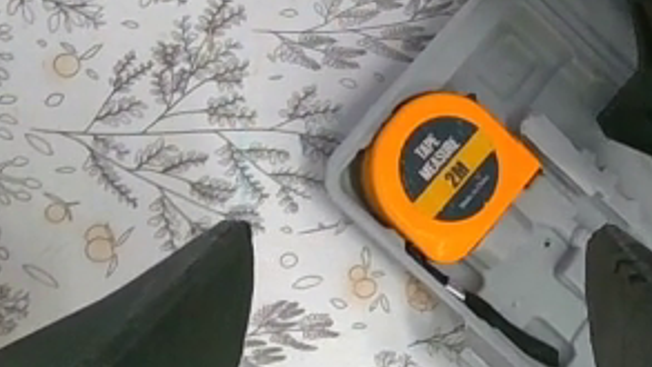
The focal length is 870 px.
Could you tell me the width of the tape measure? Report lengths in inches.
2.2 inches.
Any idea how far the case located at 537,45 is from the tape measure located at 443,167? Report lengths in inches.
2.8 inches.
